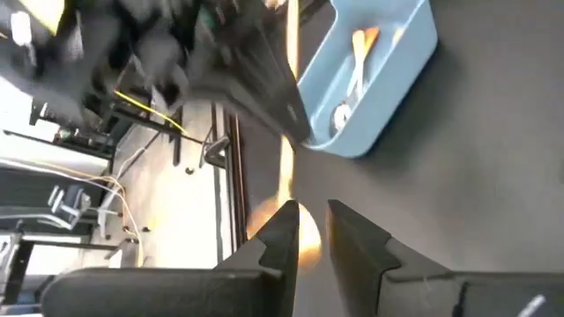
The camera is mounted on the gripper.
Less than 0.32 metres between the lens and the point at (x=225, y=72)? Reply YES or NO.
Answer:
YES.
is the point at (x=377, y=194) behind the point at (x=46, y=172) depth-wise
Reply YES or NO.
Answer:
NO.
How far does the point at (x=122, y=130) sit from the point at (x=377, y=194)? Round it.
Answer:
Just about 4.8 metres.
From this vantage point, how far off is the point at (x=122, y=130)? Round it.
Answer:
I'd estimate 4.3 metres.
